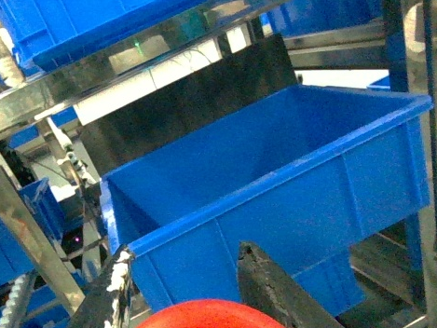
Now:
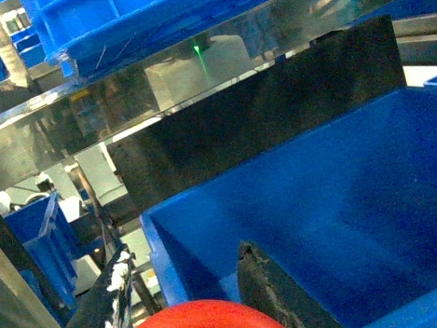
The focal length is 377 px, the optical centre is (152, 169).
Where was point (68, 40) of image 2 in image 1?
[32, 55]
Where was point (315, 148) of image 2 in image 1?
[229, 129]
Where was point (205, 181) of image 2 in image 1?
[148, 153]
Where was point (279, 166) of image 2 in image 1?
[202, 142]
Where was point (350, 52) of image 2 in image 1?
[253, 59]
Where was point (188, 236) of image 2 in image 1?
[136, 193]
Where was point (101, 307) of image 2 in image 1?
on the gripper
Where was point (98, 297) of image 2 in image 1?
on the gripper
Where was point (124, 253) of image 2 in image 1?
on the gripper
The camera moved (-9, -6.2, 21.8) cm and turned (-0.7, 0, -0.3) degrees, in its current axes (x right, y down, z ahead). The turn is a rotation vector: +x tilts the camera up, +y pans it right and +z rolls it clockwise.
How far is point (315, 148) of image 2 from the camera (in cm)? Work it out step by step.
In image 1: (229, 129)
Lens distortion: small
Corrected for the turn = (229, 129) rotated by (0.7, 0, 0.3) degrees = (229, 125)
Disparity in x = 229 - 315 = -86 px
Pixels from centre = 229 - 152 = 77 px
Depth = (focal length * move right - pixels from centre * move ahead) / disparity = (377 * (-9) - 77 * 21.8) / (-86) = (-3393 - 1678.6) / (-86) = -5071.6 / (-86) = 59.0 cm
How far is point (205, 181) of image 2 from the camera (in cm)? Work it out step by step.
In image 1: (148, 153)
Lens distortion: small
Corrected for the turn = (148, 153) rotated by (0.7, 0, 0.3) degrees = (148, 148)
Disparity in x = 148 - 205 = -57 px
Pixels from centre = 148 - 152 = -4 px
Depth = (focal length * move right - pixels from centre * move ahead) / disparity = (377 * (-9) - (-4) * 21.8) / (-57) = (-3393 - (-87.2)) / (-57) = -3305.8 / (-57) = 58.0 cm
